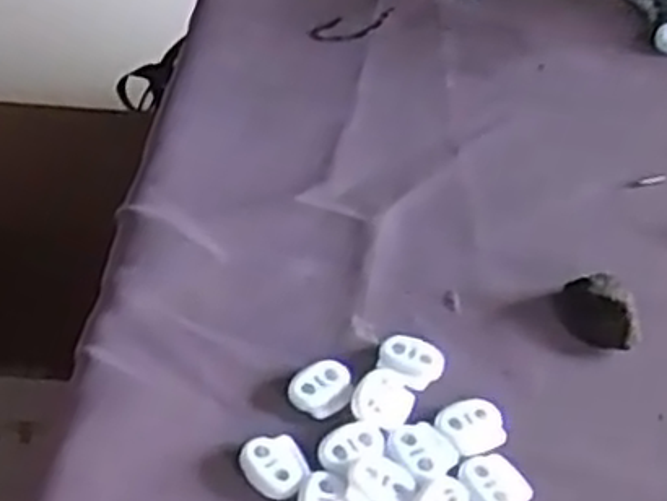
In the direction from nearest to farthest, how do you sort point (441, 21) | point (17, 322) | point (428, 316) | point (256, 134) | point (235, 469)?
point (235, 469), point (428, 316), point (256, 134), point (441, 21), point (17, 322)

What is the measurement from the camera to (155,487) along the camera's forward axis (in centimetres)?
33.0

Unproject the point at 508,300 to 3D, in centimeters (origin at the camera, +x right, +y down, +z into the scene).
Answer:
(6.5, 1.8, 39.7)

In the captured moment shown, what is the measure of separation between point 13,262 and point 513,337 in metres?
0.501

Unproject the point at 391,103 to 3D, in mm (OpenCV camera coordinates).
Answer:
(26, -68, 478)

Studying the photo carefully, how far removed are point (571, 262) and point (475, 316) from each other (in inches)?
1.98

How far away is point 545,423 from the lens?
1.168 ft

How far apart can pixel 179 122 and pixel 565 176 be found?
168 mm

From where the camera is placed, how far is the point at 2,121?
2.596ft

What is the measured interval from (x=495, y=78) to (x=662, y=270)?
130mm

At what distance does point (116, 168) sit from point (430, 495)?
485 mm

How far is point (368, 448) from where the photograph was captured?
338mm

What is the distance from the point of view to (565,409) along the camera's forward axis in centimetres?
36.1

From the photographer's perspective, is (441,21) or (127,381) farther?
(441,21)

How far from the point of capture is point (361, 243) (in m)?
0.411

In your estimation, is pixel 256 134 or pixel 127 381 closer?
pixel 127 381

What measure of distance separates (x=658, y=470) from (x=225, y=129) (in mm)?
224

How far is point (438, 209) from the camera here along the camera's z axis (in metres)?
0.429

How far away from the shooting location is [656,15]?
1.751ft

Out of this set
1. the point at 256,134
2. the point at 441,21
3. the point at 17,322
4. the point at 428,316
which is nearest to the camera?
the point at 428,316

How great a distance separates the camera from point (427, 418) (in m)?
0.352

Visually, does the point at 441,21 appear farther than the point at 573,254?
Yes

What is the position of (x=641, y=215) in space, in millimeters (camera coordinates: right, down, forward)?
(126, -15, 436)
